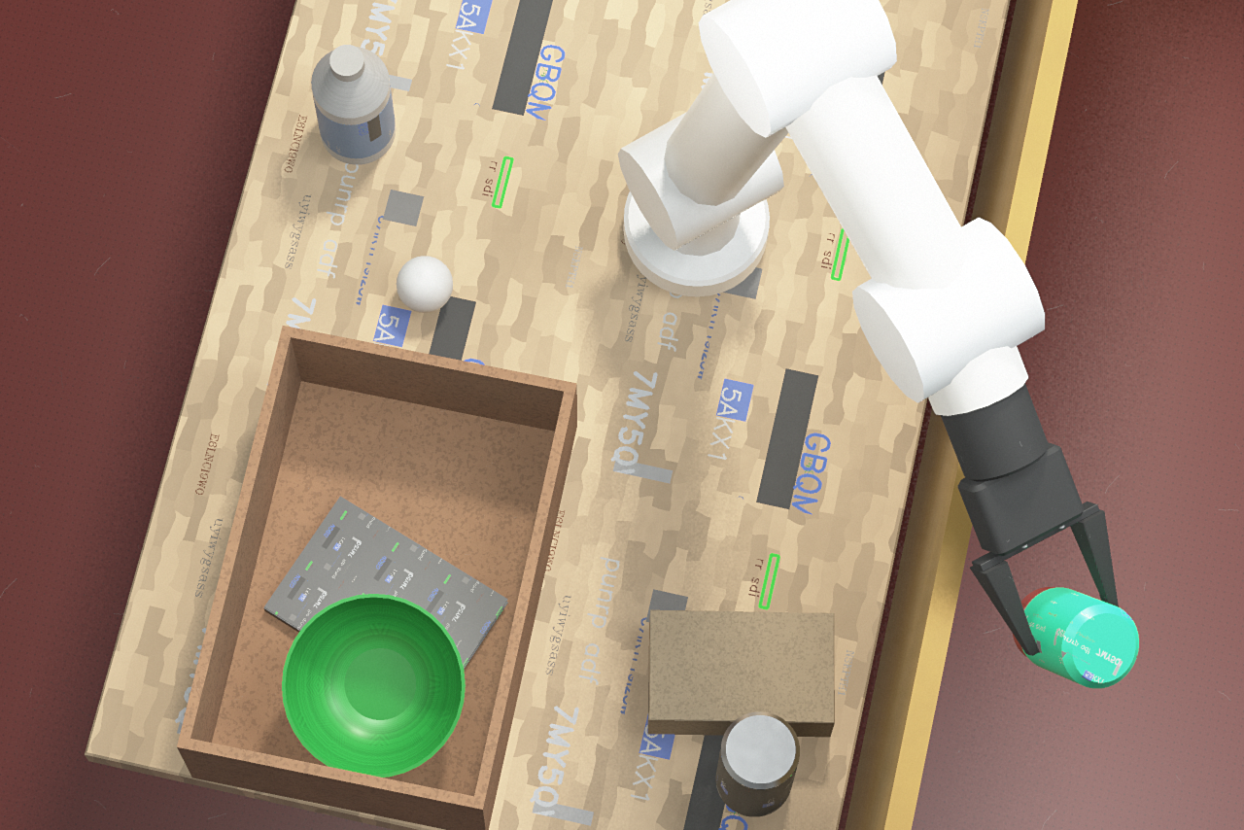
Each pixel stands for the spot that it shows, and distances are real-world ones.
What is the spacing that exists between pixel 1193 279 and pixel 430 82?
103.5cm

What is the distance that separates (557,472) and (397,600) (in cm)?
17.4

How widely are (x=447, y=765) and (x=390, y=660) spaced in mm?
103

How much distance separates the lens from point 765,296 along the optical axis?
309.9cm

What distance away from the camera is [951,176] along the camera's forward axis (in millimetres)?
3138

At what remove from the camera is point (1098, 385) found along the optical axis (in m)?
3.747

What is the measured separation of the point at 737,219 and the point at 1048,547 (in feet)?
2.611

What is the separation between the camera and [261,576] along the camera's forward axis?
9.872 ft

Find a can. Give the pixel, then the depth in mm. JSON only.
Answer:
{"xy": [757, 764], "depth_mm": 2839}

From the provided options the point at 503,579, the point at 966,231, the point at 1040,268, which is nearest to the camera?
the point at 966,231

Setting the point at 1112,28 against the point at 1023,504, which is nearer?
the point at 1023,504

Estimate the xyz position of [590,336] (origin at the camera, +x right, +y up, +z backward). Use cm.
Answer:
(-2.8, 7.1, -308.6)

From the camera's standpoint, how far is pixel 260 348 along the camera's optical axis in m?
3.079

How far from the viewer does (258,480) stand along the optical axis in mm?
2932

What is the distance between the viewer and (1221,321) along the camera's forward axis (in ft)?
12.377

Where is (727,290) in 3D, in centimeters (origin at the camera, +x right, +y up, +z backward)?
(9.5, 11.3, -309.7)

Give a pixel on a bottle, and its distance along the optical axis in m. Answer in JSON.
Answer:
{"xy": [354, 105], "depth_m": 3.026}

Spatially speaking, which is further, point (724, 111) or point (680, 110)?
point (680, 110)

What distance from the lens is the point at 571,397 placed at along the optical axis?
294.1cm
